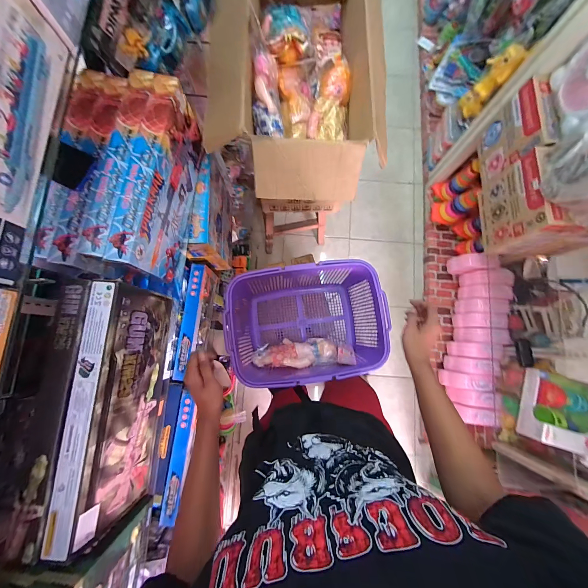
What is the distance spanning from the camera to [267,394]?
1476mm

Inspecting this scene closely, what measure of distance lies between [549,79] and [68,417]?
158.0 centimetres

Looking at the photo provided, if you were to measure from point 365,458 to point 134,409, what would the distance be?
17.52 inches

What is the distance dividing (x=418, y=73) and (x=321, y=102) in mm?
1536

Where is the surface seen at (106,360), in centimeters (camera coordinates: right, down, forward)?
(-32.3, 11.4, 46.4)

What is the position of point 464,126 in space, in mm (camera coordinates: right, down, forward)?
(870, -855, 1373)

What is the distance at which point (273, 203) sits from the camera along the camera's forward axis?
2.883 ft

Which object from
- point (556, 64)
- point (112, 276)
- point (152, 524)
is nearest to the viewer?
point (112, 276)

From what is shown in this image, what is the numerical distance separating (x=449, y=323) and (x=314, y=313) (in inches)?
37.11

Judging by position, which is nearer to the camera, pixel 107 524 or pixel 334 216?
pixel 107 524

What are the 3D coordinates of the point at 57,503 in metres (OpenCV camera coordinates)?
(-0.369, 0.328, 0.420)

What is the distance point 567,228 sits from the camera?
2.704 ft

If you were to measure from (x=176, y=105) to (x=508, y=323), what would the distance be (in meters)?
1.570

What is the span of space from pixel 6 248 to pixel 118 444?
1.294 feet

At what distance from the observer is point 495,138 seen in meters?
1.066

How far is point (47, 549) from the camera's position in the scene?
408 mm

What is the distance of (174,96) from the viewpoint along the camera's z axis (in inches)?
22.22

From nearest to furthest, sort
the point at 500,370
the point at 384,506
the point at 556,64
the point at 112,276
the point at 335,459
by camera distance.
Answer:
1. the point at 384,506
2. the point at 335,459
3. the point at 112,276
4. the point at 556,64
5. the point at 500,370

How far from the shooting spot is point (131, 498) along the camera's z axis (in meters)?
0.542

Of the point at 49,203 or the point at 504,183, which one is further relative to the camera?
the point at 504,183

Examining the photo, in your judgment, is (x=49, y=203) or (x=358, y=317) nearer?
(x=49, y=203)

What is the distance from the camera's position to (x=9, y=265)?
0.276 m

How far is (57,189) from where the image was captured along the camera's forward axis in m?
0.509
